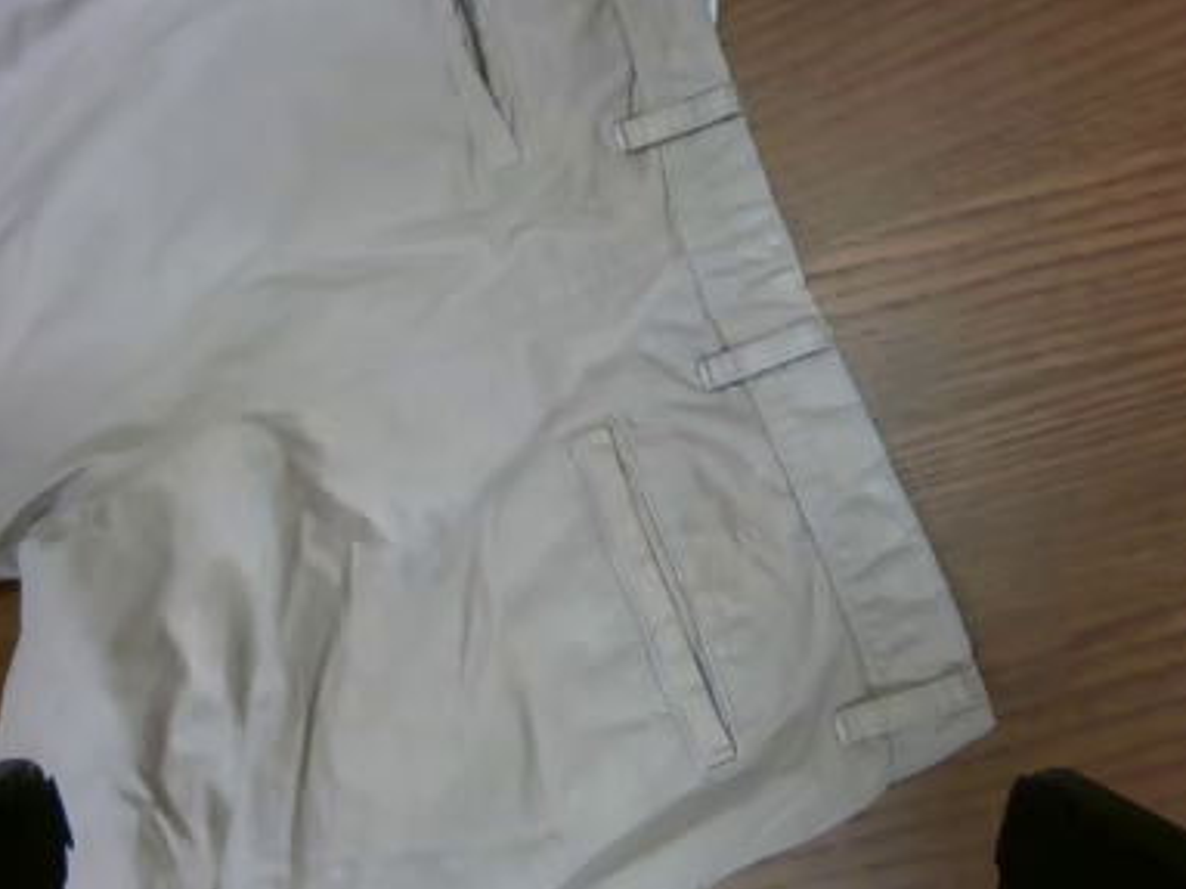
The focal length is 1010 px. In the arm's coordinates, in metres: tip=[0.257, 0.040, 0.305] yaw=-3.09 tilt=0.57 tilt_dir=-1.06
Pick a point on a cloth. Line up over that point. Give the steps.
Cloth: at (301, 336)
Going straight down, the gripper lands at: (747, 598)
Error right in the image ≈ -0.202 m
Error up in the image ≈ 0.116 m
Image right, in the arm's axes = (cos(yaw), sin(yaw)) = (cos(-3.09), sin(-3.09)) = (-0.999, -0.052)
Image up, in the arm's axes = (-sin(yaw), cos(yaw)) = (0.052, -0.999)
Move = error right · image right + error up · image up = -0.202 · (-0.999, -0.052) + 0.116 · (0.052, -0.999) = (0.208, -0.105) m
Goal = tip + move = (0.257, 0.040) + (0.208, -0.105) = (0.465, -0.065) m
Length of the move = √(0.208² + (-0.105)²) = 0.233 m
Lined up to begin with (within 0.02 m)? 0.233 ≥ 0.02, so no
